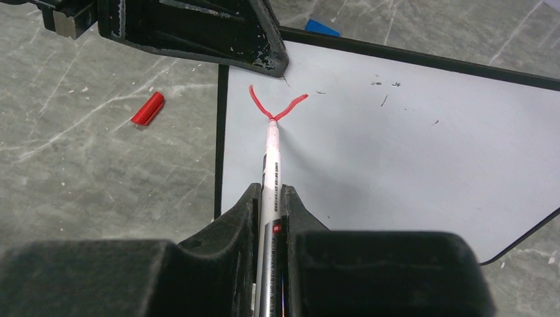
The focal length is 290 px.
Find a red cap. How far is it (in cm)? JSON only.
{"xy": [142, 118], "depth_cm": 30.3}
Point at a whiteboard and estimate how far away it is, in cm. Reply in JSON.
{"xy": [436, 161], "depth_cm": 21.8}
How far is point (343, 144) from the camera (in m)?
0.207
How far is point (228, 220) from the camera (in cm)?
9.9
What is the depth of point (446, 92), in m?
0.180
